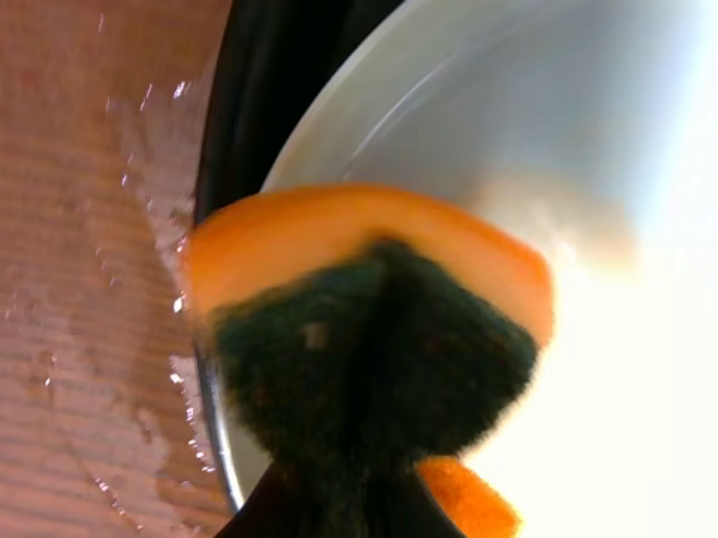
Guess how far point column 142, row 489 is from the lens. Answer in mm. 134 millimeters
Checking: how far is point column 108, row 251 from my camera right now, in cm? 11.2 centimeters
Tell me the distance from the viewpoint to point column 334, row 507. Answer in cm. 6.6 centimeters
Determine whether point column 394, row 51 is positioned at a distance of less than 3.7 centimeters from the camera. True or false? false
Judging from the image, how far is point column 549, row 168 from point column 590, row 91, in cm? 1.6 centimeters
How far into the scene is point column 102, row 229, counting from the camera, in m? 0.110 meters
